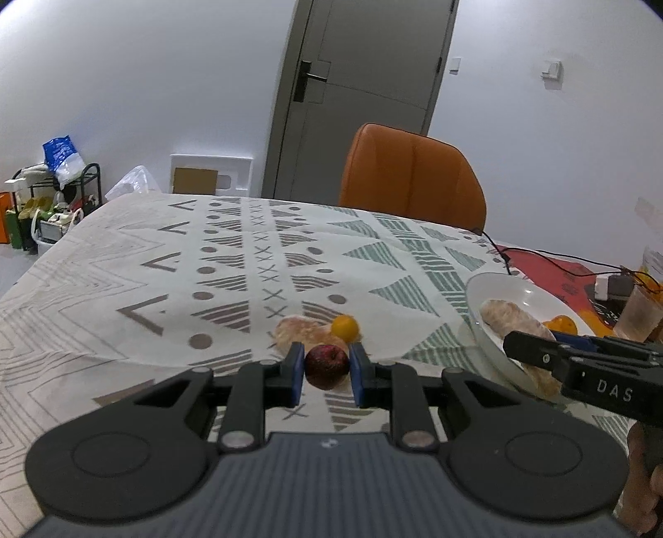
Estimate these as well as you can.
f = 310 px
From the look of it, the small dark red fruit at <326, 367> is 12.6 cm from the camera.
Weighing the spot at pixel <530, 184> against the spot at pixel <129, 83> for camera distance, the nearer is the spot at pixel <530, 184>.
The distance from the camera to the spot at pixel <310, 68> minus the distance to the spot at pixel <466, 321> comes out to 102.6 cm.
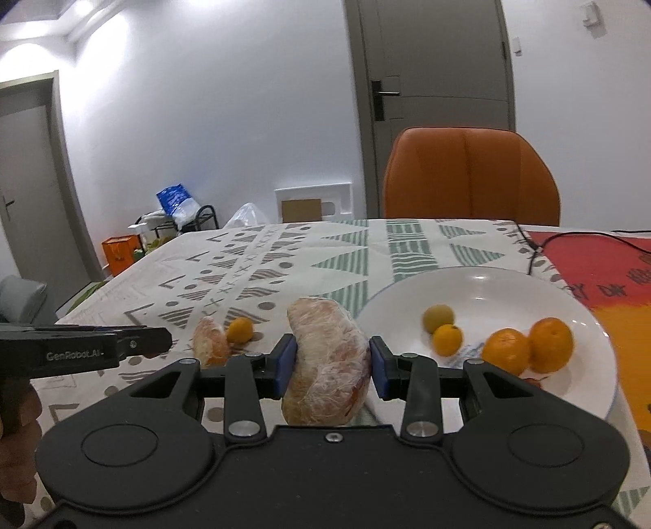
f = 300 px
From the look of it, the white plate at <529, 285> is 24.1 cm from the camera.
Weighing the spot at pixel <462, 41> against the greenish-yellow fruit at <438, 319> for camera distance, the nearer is the greenish-yellow fruit at <438, 319>.
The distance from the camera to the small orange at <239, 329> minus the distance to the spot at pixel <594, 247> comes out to -9.0 cm.
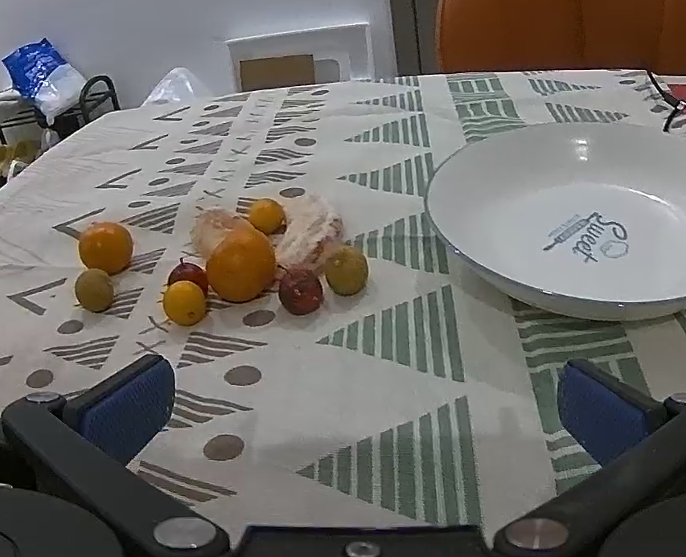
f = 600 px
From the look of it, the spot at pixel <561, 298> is 26.0 cm from the camera.
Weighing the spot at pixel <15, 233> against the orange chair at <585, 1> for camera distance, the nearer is the spot at pixel <15, 233>.
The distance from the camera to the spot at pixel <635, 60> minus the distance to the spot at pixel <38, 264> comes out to 38.6 cm.
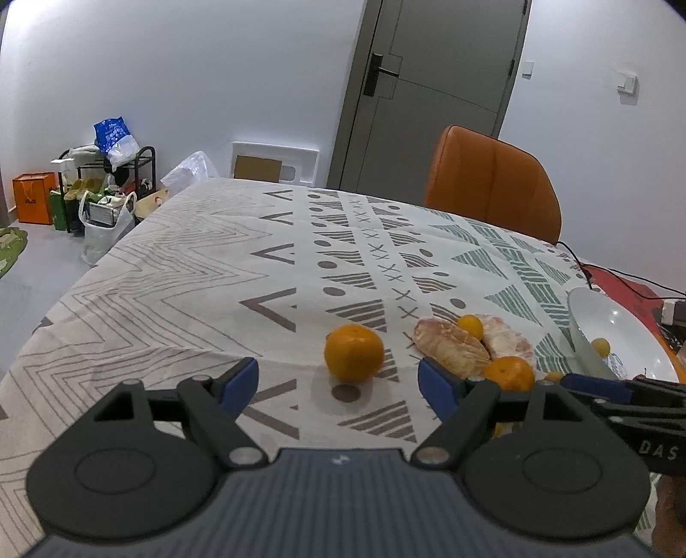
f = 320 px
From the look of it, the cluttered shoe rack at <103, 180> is 139.4 cm from the camera.
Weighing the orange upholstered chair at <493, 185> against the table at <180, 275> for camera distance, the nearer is the table.
